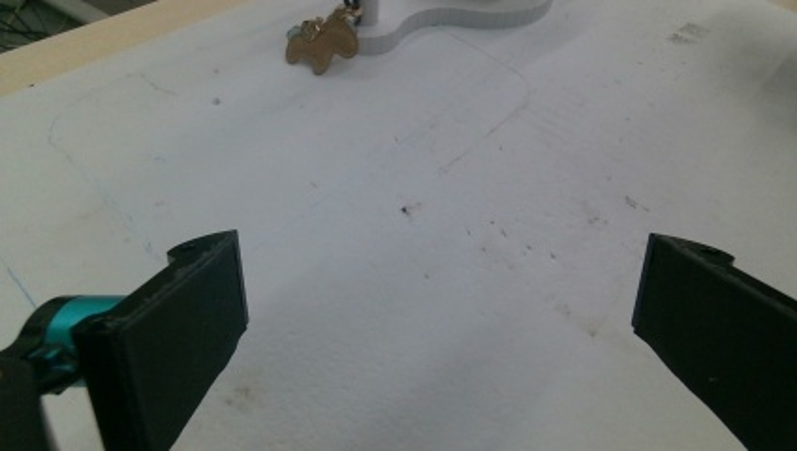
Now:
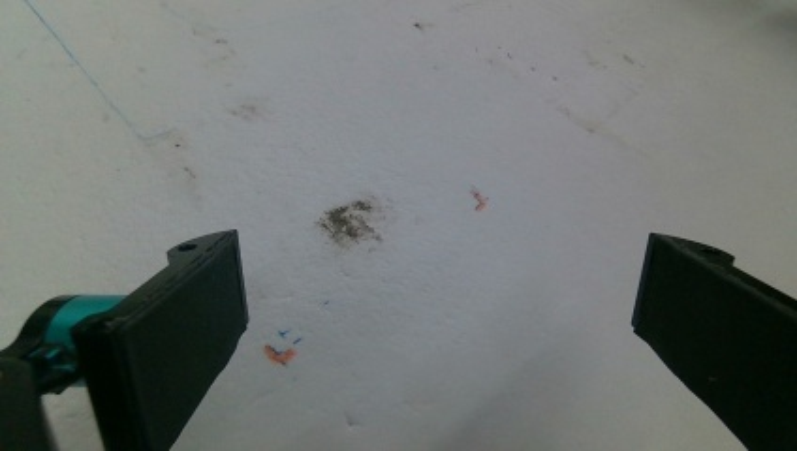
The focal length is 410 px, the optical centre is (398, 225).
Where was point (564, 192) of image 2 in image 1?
[567, 439]
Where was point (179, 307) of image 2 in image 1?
on the gripper
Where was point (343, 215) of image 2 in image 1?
out of view
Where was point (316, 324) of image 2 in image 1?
out of view
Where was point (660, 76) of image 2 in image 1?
[666, 220]
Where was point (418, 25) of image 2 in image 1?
[405, 209]
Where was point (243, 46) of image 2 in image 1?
hidden
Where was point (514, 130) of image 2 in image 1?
[511, 355]
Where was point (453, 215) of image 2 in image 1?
out of view
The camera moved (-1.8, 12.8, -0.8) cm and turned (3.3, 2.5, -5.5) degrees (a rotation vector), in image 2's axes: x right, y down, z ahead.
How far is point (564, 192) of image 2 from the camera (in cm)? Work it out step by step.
In image 1: (567, 439)
Lens distortion: small
With the camera's turn undone = (567, 439) rotated by (-3.3, -2.5, 5.5) degrees = (529, 481)
Shift in y = 481 − 192 = 289 px
Pixels from centre = 481 − 225 = 256 px
Depth = (focal length × move down − pixels from centre × move ahead) ÷ shift = (410 × 12.8 − 256 × (-0.8)) ÷ 289 = (5248 − (-204.8)) ÷ 289 = 5452.8 ÷ 289 = 18.9 cm
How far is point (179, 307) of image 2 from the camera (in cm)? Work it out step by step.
In image 1: it moves with the camera, so can't triangulate
Estimated depth ≈ 6.7 cm
